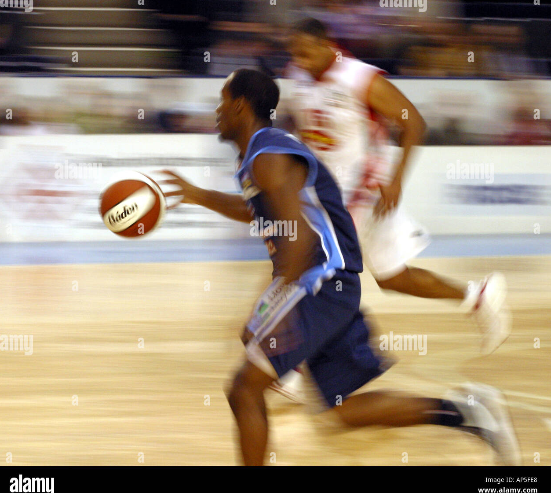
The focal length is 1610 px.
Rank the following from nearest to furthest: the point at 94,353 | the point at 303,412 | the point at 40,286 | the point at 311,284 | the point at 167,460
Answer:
1. the point at 311,284
2. the point at 167,460
3. the point at 303,412
4. the point at 94,353
5. the point at 40,286

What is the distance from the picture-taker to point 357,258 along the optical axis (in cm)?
566

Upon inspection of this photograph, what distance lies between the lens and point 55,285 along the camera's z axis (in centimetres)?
1394

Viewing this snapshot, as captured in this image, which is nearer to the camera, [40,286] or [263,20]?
[40,286]

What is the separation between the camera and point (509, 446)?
593cm

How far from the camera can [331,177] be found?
5.64 m

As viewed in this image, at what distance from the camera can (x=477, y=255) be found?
663 inches

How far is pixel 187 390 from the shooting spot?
8342 mm

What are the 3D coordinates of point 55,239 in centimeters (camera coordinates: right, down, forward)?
(-245, -8, 1795)

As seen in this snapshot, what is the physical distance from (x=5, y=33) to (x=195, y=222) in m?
4.09

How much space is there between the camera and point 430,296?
306 inches

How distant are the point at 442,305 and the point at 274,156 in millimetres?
7501

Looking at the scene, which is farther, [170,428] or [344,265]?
[170,428]

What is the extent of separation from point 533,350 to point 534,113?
35.3 feet

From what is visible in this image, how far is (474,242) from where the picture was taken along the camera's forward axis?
18503 millimetres

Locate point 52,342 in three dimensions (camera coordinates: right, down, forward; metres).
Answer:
(-1.41, 0.61, 10.24)

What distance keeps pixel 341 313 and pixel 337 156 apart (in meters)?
2.64

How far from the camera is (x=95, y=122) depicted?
1830 cm

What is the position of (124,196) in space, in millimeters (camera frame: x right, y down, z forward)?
(-631, -210, 6718)

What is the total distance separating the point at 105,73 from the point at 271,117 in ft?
48.2

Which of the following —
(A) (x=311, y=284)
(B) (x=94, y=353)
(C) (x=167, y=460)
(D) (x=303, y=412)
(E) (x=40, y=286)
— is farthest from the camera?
(E) (x=40, y=286)
